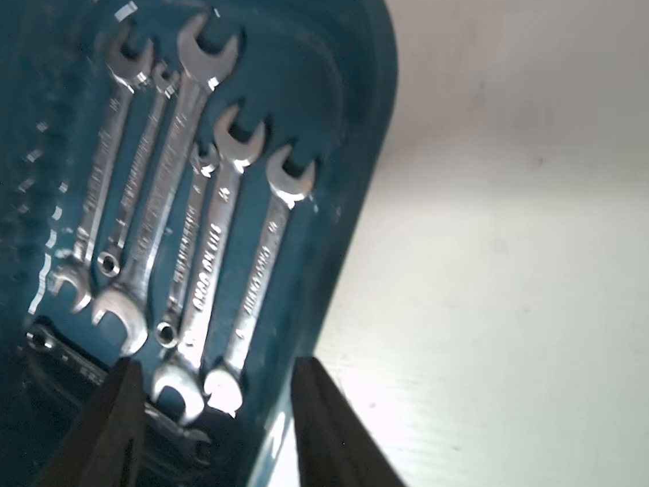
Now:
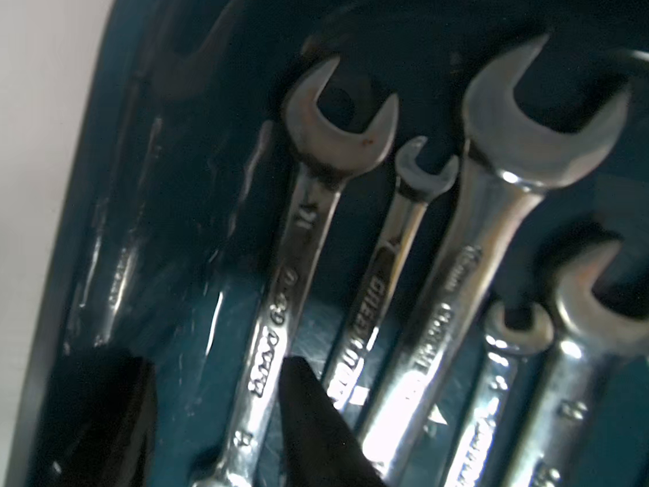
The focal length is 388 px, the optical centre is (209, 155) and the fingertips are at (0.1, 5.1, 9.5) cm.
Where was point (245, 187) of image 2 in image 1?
[86, 91]
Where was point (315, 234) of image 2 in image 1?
[119, 112]
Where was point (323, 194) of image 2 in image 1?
[123, 91]
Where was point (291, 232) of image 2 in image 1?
[107, 111]
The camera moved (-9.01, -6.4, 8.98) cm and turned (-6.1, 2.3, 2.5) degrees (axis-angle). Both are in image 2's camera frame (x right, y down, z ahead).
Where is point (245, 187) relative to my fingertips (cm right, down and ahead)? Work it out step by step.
In image 1: (86, 91)
Lens distortion: small
With the camera's turn undone = (86, 91) rotated by (6.1, -2.3, -2.5) degrees = (62, 52)
Shift in x = 62 − 245 = -183 px
Pixels from centre = 62 − 209 = -147 px
Depth = (focal length × move right − pixels from centre × move ahead) / shift = (388 × (-9.01) − (-147) × 8.98) / (-183) = (-3495.88 − (-1320.06)) / (-183) = -2175.82 / (-183) = 11.9 cm
Right of the camera = (x − centre x) × depth / focal length = (245 − 209) × 11.9 / 388 = 1.1 cm
Down from the camera = (y − centre y) × depth / focal length = (187 − 155) × 11.9 / 388 = 1.0 cm
Offset = (right, down, depth) − fingertips = (1.1, 1.0, 11.9) − (0.1, 5.1, 9.5) = (1.0, -4.1, 2.4) cm
Is that point where the fingertips would close? no
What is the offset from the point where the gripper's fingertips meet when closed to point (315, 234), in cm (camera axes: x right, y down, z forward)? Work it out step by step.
In image 1: (119, 112)
Lens distortion: small
With the camera's turn undone = (119, 112) rotated by (6.1, -2.3, -2.5) degrees = (98, 73)
Shift in x = 98 − 315 = -217 px
Pixels from centre = 98 − 209 = -111 px
Depth = (focal length × move right − pixels from centre × move ahead) / shift = (388 × (-9.01) − (-111) × 8.98) / (-217) = (-3495.88 − (-996.78)) / (-217) = -2499.1 / (-217) = 11.5 cm
Right of the camera = (x − centre x) × depth / focal length = (315 − 209) × 11.5 / 388 = 3.1 cm
Down from the camera = (y − centre y) × depth / focal length = (234 − 155) × 11.5 / 388 = 2.3 cm
Offset = (right, down, depth) − fingertips = (3.1, 2.3, 11.5) − (0.1, 5.1, 9.5) = (3.0, -2.8, 2.0) cm
Is that point where the fingertips would close? no
